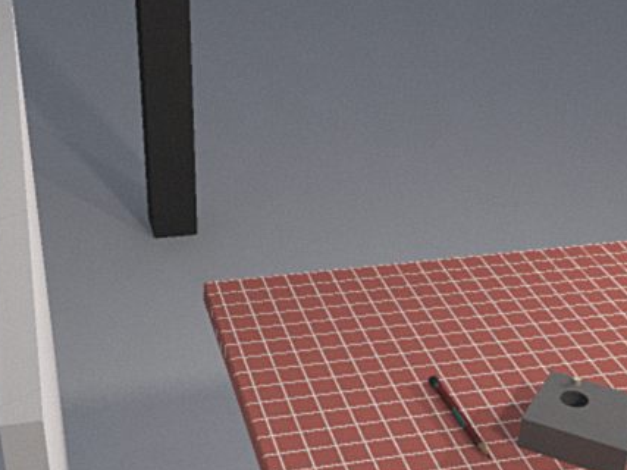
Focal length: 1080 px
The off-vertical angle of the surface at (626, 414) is 90°.
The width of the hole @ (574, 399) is 0.030 m.
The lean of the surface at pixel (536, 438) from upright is 0°.
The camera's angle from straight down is 63°.
